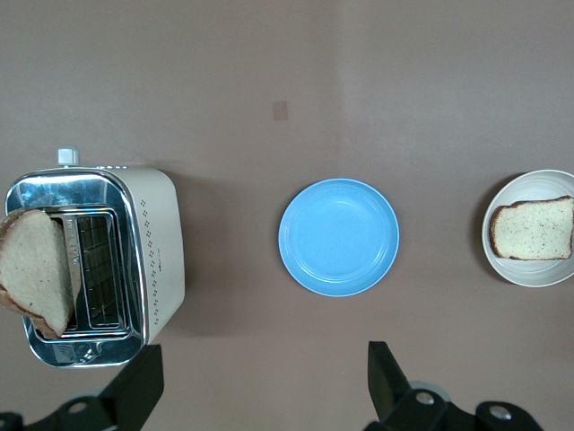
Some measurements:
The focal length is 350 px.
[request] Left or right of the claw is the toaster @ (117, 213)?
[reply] left
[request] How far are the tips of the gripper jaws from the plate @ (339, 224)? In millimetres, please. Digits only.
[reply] 433
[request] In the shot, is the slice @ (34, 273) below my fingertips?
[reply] no
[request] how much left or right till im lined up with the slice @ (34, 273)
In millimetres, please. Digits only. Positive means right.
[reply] -271
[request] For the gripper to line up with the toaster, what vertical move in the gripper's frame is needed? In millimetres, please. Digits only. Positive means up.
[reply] 48
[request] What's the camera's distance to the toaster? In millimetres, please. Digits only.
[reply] 404
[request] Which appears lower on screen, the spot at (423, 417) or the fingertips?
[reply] the spot at (423, 417)
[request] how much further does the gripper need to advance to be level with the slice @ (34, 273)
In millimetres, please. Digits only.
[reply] 214
